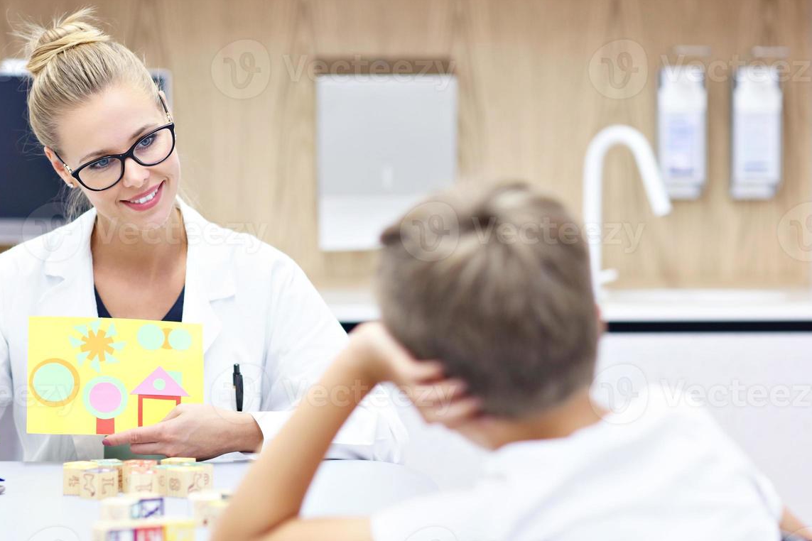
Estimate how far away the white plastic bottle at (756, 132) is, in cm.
366.3
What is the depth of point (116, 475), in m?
2.36
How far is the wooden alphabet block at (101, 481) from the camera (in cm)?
233.4
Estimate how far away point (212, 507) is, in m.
2.24
